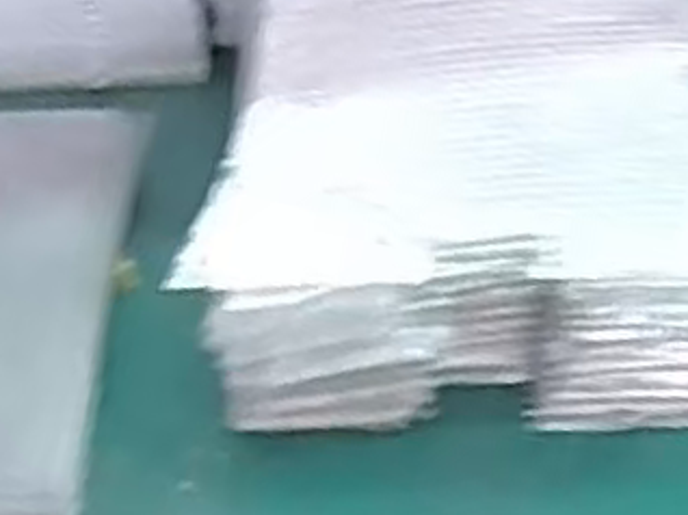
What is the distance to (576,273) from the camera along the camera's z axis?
0.637 metres

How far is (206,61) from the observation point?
104.6 centimetres

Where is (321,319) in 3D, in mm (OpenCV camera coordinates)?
(-10, 27, 646)

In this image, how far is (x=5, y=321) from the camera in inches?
29.87

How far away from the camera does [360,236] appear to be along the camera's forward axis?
0.680 meters

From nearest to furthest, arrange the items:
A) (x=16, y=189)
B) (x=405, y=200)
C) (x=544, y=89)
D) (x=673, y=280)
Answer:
(x=673, y=280) < (x=405, y=200) < (x=544, y=89) < (x=16, y=189)

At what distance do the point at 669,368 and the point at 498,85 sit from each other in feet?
0.595

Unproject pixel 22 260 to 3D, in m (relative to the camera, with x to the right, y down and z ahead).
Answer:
(-0.175, 0.002, 0.813)

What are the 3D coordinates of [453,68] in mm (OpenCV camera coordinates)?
(61, -105, 815)

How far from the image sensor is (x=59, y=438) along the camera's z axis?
0.722m

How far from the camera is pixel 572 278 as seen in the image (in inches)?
25.05

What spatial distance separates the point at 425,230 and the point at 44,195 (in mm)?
289

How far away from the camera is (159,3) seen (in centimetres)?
101.2

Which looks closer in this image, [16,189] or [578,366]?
[578,366]

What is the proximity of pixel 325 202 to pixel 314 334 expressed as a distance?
8.6 centimetres

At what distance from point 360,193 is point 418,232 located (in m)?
0.048

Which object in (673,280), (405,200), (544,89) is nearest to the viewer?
(673,280)

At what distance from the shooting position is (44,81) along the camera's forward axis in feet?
3.391

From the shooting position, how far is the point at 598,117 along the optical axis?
732 mm

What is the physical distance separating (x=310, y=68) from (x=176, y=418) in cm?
21.8

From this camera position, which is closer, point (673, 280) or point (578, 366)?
point (673, 280)

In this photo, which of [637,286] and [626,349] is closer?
[637,286]

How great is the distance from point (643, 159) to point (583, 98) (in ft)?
0.228
